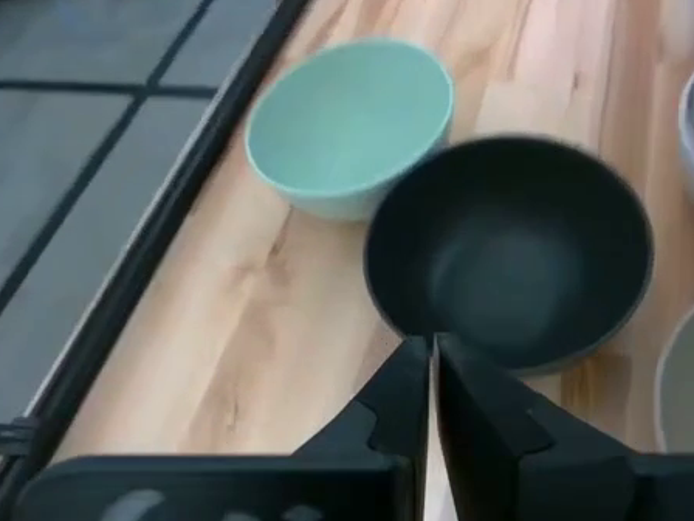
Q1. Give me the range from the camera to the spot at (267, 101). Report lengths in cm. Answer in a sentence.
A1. The spot at (267, 101) sits about 38 centimetres away.

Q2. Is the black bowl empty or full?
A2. It looks empty.

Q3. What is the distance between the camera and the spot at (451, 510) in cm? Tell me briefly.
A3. Close to 26 centimetres.

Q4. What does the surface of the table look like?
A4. It has a light brown wood grain with some darker streaks.

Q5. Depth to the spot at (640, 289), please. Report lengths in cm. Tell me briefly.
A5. Roughly 22 centimetres.

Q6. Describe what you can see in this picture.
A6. Bowls sit on a light wooden table, with a mint green one and a black one in clear view and parts of paler dishes at the right edge. The dark jaws of a gripper reach in from the bottom. To the left, beyond the table's black edge, is a grey surface crossed by dark lines.

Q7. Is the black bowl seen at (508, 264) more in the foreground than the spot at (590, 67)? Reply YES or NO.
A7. YES

